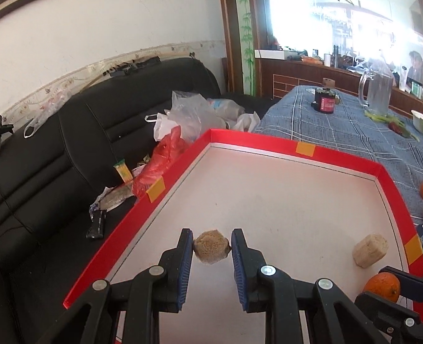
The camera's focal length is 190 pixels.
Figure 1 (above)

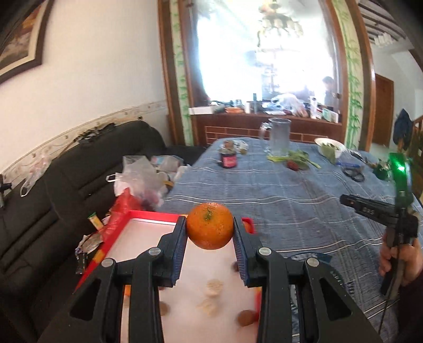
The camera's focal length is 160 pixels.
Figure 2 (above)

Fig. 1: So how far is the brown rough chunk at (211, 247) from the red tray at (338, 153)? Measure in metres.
around 0.210 metres
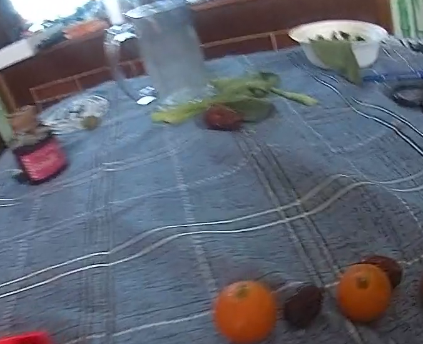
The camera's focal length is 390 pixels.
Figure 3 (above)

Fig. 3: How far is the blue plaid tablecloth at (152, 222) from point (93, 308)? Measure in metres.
around 0.092 metres
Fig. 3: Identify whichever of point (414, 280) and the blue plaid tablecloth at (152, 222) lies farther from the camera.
the blue plaid tablecloth at (152, 222)
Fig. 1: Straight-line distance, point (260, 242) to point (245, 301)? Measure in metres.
around 0.085 metres
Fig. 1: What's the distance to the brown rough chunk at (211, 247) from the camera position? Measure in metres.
around 0.112 metres
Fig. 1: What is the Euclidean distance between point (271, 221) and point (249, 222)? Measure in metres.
around 0.021 metres
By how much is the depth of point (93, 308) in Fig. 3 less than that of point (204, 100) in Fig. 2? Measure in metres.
1.154 metres
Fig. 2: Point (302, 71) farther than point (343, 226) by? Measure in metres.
around 0.625 metres
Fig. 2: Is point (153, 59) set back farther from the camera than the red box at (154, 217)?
yes
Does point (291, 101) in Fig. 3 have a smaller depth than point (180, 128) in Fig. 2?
yes
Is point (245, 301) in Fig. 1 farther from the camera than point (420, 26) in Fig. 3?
no
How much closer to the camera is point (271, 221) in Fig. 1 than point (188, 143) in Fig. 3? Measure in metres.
0.261 metres
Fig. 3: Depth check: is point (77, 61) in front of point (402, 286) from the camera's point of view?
no
